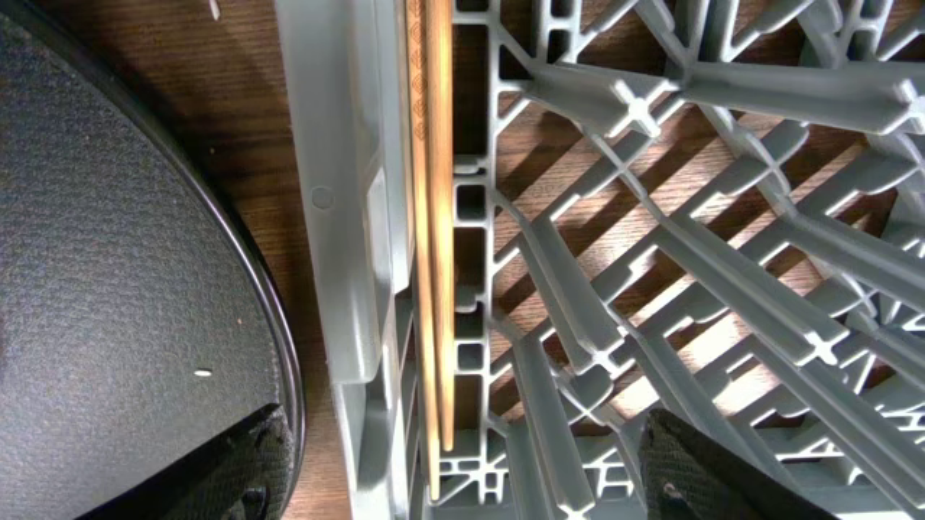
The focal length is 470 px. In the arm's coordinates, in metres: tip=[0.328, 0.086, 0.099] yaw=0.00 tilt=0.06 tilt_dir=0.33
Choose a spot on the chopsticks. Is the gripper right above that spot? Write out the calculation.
Chopsticks: pixel (431, 217)
Going straight down, the gripper lands at: (447, 268)
Error right in the image ≈ -0.005 m
Error up in the image ≈ 0.018 m
Image right, in the arm's axes = (cos(yaw), sin(yaw)) = (cos(0.00), sin(0.00)) = (1.000, 0.000)
Image up, in the arm's axes = (-sin(yaw), cos(yaw)) = (0.000, 1.000)
Move = error right · image right + error up · image up = -0.005 · (1.000, 0.000) + 0.018 · (0.000, 1.000) = (-0.005, 0.018) m
New position = tip + move = (0.328, 0.086) + (-0.005, 0.018) = (0.323, 0.104) m
Distance to move = √((-0.005)² + 0.018²) = 0.019 m
Lined up (within 0.02 m)? 0.019 < 0.02, so yes
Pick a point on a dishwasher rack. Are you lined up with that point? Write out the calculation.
Dishwasher rack: pixel (347, 217)
Going straight down, the gripper lands at: (447, 268)
Error right in the image ≈ -0.019 m
Error up in the image ≈ 0.043 m
Image right, in the arm's axes = (cos(yaw), sin(yaw)) = (cos(0.00), sin(0.00)) = (1.000, 0.000)
Image up, in the arm's axes = (-sin(yaw), cos(yaw)) = (0.000, 1.000)
Move = error right · image right + error up · image up = -0.019 · (1.000, 0.000) + 0.043 · (0.000, 1.000) = (-0.019, 0.043) m
New position = tip + move = (0.328, 0.086) + (-0.019, 0.043) = (0.309, 0.129) m
Distance to move = √((-0.019)² + 0.043²) = 0.047 m
Lined up (within 0.02 m)? 0.047 ≥ 0.02, so no
